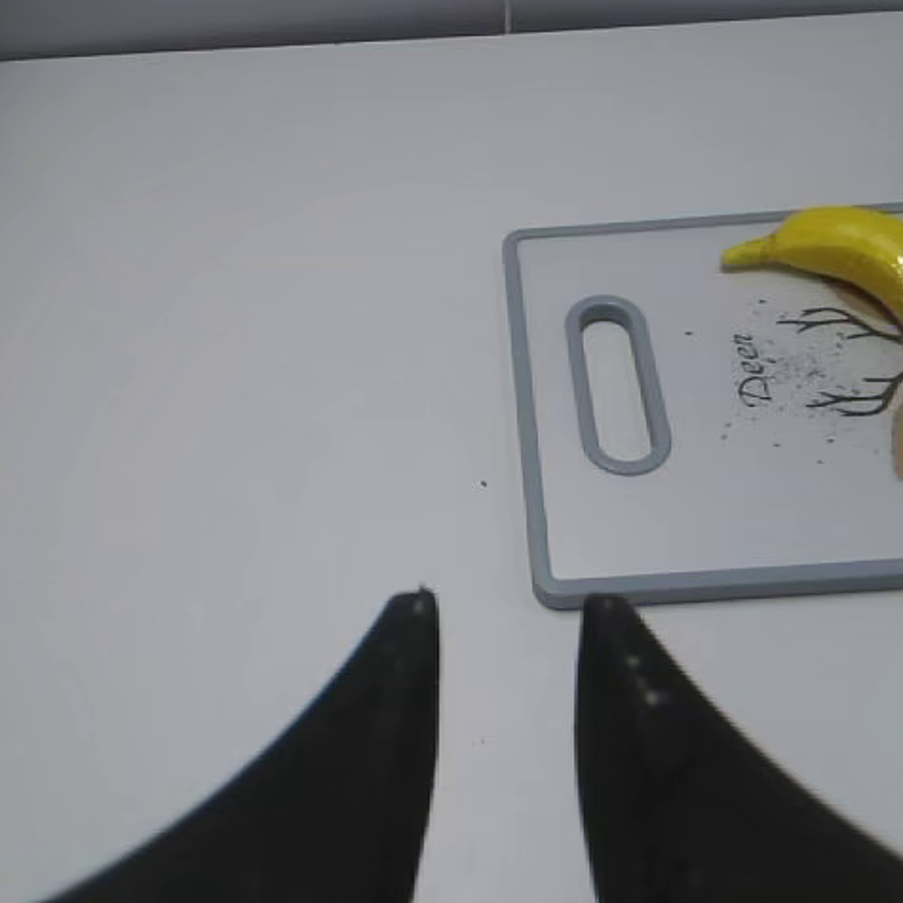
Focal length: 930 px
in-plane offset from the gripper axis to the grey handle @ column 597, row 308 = 5 centimetres to the right, 4 centimetres down
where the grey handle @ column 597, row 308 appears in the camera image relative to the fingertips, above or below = above
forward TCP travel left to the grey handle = 35 centimetres
